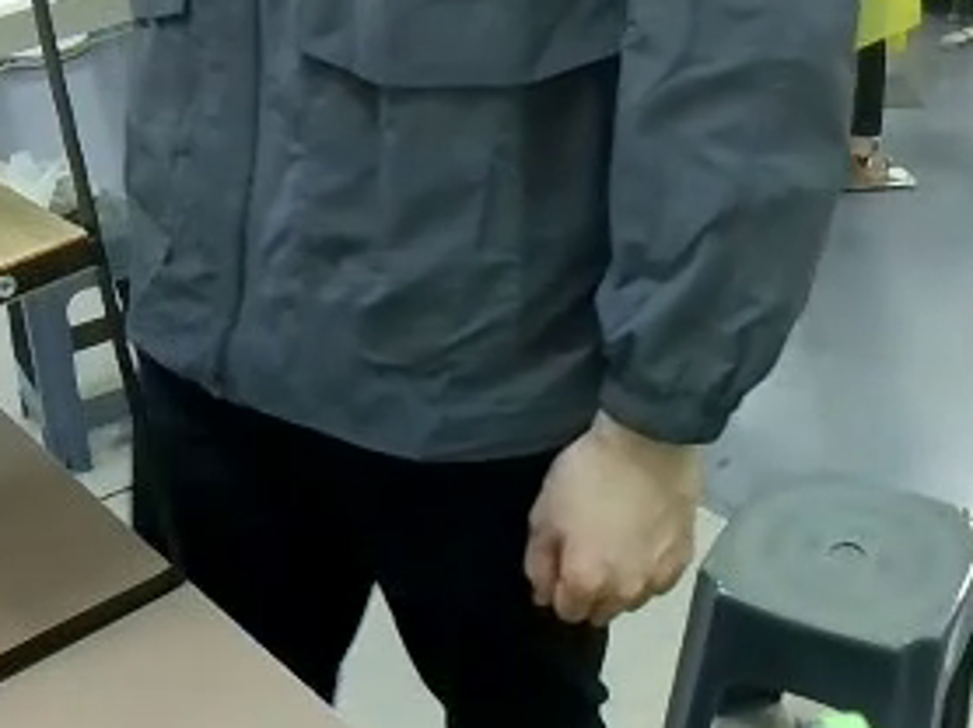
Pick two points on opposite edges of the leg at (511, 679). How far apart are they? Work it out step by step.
True size ≈ 11.6 cm
Edges: (443, 701), (603, 650)
Apparent size = √((603 − 443)² + (701 − 650)²) = 168 px
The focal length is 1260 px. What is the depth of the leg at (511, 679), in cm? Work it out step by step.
Depth = focal length × true size ÷ apparent size = 1260 × 11.6 ÷ 168 = 87.0 cm
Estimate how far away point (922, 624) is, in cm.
108.1
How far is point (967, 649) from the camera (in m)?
1.241
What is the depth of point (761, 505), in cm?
126.2
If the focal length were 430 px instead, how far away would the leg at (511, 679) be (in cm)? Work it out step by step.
Depth = focal length × true size ÷ apparent size = 430 × 11.6 ÷ 168 = 29.7 cm
